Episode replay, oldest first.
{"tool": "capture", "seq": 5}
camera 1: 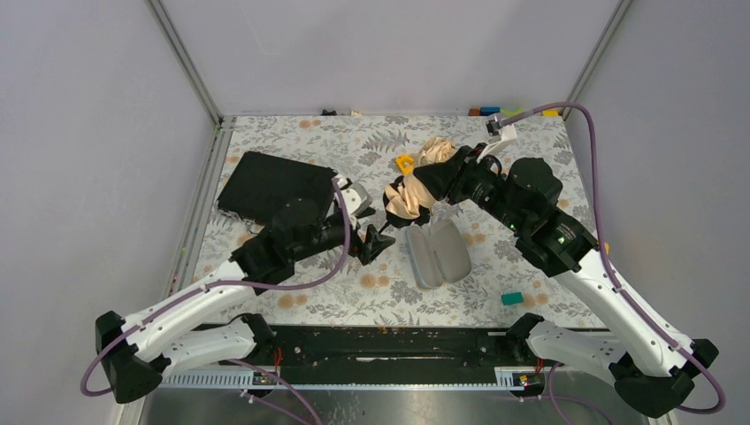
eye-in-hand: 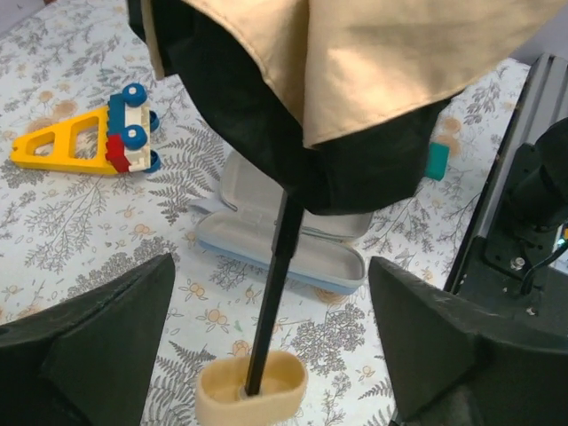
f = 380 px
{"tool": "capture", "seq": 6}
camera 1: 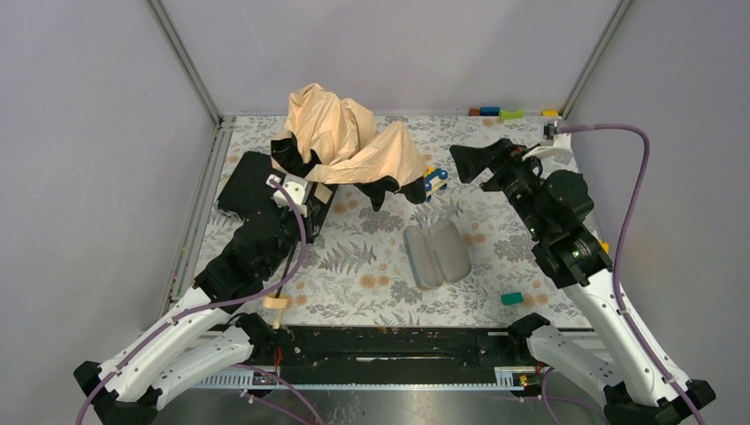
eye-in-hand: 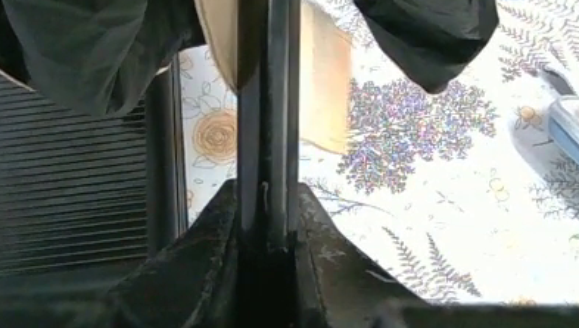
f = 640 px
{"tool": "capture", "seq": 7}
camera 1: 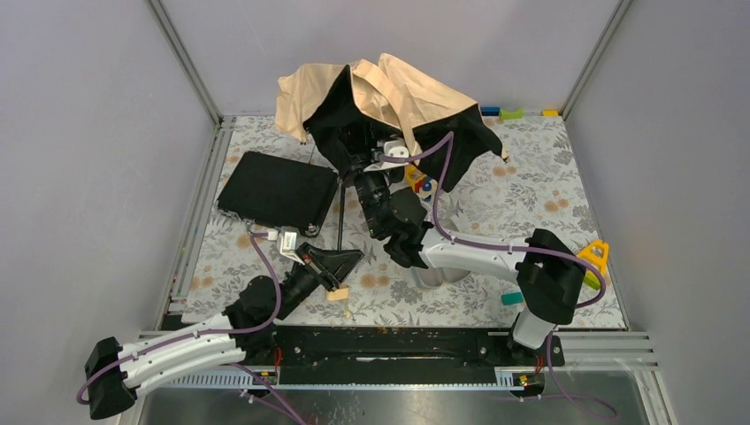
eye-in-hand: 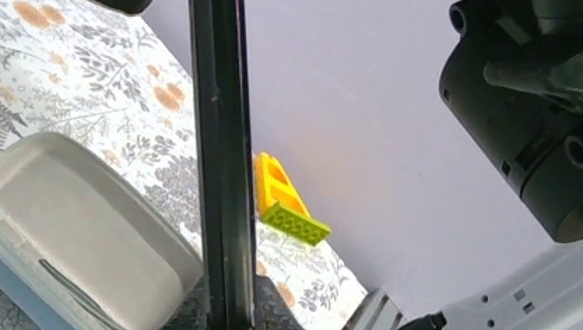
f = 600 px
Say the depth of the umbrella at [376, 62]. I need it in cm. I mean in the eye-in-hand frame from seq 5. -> 7.4 centimetres
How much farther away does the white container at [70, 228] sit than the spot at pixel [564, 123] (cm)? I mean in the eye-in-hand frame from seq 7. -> 24.9 centimetres
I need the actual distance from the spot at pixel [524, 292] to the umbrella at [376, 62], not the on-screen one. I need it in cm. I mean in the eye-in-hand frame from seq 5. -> 44.0 centimetres
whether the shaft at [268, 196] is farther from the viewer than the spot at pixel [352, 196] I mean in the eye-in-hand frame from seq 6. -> Nope
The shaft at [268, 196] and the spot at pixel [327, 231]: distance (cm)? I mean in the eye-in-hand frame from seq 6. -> 1.4 centimetres
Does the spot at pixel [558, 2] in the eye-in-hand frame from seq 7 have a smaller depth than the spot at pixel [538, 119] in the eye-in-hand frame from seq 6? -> Yep
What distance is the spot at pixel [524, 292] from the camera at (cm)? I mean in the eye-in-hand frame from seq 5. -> 42.0 centimetres
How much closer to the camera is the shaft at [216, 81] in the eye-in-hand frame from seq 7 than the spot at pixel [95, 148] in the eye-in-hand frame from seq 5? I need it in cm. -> 37.4 centimetres
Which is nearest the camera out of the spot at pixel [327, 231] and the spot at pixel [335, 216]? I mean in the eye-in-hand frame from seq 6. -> The spot at pixel [327, 231]
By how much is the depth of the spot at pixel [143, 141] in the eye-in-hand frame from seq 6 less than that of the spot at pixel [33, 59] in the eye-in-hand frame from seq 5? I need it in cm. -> 17.5 centimetres
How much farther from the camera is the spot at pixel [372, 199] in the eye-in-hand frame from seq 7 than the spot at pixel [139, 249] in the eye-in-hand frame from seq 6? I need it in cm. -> 48.2 centimetres
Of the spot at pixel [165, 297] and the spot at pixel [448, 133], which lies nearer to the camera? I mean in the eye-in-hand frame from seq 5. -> The spot at pixel [165, 297]
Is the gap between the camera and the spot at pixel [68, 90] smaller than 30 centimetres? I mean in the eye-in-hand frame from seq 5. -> Nope
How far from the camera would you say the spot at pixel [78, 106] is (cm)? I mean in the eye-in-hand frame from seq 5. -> 50.3 centimetres
